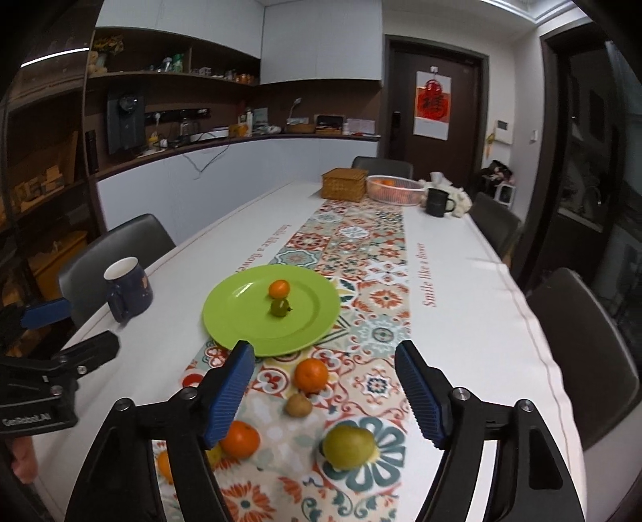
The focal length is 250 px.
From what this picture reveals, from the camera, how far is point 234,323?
1.176 ft

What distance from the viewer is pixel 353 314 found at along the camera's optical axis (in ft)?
1.296

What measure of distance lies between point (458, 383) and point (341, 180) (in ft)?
2.675

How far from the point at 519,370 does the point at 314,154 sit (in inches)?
78.95

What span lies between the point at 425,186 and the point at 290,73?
155.7 centimetres

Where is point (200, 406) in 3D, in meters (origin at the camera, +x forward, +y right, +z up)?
(0.068, -0.042, -0.044)

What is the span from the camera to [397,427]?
0.766 feet

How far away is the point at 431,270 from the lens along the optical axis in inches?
20.49

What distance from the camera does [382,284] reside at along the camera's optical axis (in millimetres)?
469

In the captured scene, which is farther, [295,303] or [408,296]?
[408,296]

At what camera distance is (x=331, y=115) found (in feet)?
6.132

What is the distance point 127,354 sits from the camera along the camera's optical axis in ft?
0.934

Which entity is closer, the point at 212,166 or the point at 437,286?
the point at 437,286

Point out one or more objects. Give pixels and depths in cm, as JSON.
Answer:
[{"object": "green pear", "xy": [349, 446], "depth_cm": 18.0}, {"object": "small brown fruit", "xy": [298, 405], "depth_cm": 23.5}, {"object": "small green fruit", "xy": [280, 308], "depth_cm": 37.3}, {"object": "green plate", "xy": [240, 321], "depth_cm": 36.3}, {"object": "dark blue mug", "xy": [129, 291], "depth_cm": 33.1}]

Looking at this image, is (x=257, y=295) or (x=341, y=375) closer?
(x=341, y=375)

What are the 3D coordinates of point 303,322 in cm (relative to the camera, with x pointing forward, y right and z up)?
(36.6, -3.2, -6.9)

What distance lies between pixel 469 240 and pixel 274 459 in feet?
2.500

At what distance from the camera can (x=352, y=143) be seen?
1760mm
